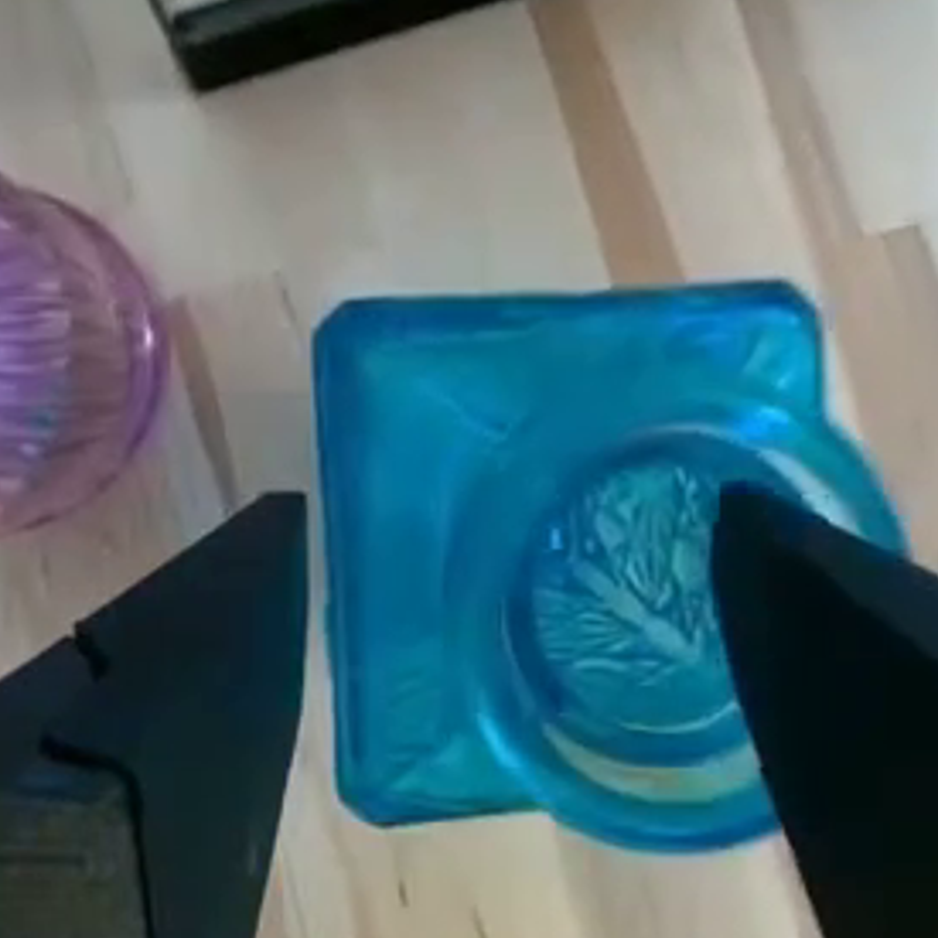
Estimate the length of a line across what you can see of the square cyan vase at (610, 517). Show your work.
True span ~ 6.4 cm
Endpoints: (601, 293), (624, 845)
Span in pixels = sqrt((624 - 601)**2 + (845 - 293)**2) = 552 px
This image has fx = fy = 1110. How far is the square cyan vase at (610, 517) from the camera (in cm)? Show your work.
Depth = focal length * true span / span in pixels = 1110 * 6.4 / 552 = 12.9 cm
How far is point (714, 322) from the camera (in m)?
0.14
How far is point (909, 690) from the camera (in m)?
0.07
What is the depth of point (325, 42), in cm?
22.0
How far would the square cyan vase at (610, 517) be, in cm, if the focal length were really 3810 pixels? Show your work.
Depth = focal length * true span / span in pixels = 3810 * 6.4 / 552 = 44.2 cm
